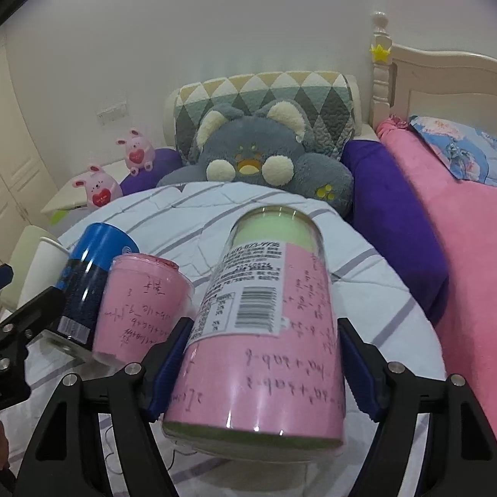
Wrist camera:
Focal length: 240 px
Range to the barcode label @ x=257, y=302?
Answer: 8.7 cm
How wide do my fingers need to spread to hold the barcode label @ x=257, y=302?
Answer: 1.3 cm
